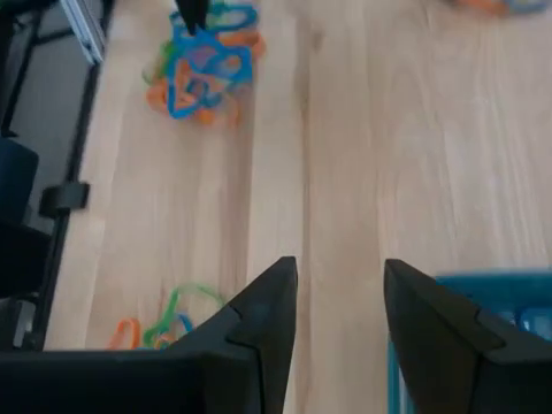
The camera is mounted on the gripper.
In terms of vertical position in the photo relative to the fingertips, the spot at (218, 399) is further down.
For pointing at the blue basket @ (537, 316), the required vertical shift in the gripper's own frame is down.
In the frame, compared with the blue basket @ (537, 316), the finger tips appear higher.
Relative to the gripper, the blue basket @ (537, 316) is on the right.
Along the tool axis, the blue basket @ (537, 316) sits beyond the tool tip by 0.066 m.
